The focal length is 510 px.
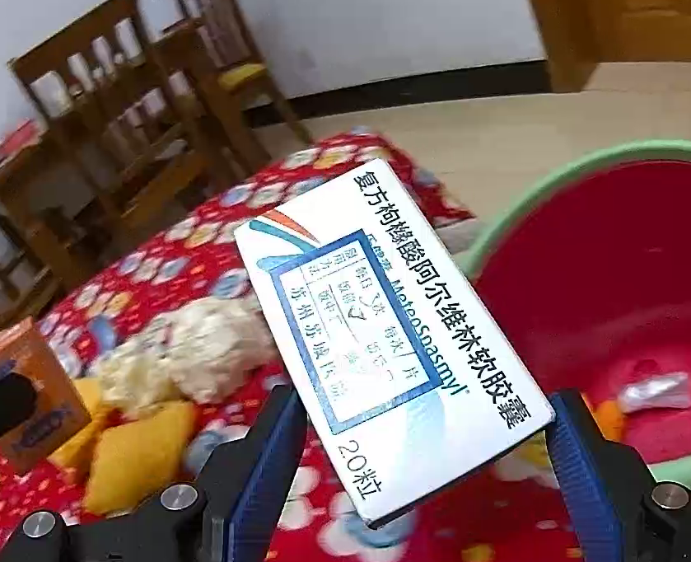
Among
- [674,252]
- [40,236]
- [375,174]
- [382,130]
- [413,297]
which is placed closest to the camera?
[413,297]

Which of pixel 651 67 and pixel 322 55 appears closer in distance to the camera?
pixel 651 67

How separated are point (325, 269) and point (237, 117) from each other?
159.8 centimetres

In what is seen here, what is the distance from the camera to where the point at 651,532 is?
2.45 inches

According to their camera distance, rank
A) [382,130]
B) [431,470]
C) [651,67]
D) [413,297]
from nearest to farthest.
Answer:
[431,470] < [413,297] < [651,67] < [382,130]

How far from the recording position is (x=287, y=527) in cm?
20.2

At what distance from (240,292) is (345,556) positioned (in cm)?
22.5

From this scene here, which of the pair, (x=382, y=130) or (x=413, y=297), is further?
(x=382, y=130)

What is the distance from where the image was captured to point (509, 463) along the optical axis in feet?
0.57

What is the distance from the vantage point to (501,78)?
1.65 m

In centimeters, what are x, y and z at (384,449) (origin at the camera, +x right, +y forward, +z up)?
(0.8, 10.5, -3.6)

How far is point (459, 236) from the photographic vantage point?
55.8cm

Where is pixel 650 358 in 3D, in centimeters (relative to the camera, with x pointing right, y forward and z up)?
(29.2, 42.7, -7.8)

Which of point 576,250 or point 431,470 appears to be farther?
point 576,250

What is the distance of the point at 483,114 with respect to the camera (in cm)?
165.7

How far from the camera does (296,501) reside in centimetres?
21.0

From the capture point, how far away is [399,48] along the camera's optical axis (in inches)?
72.16

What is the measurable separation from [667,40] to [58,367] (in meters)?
1.83

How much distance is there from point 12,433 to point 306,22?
2169mm

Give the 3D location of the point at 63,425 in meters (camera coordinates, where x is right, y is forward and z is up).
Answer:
(-0.119, 0.183, -0.059)

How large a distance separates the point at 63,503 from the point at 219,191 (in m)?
1.33

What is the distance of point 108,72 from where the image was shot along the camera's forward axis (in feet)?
3.91

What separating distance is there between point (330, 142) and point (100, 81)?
98.0 centimetres
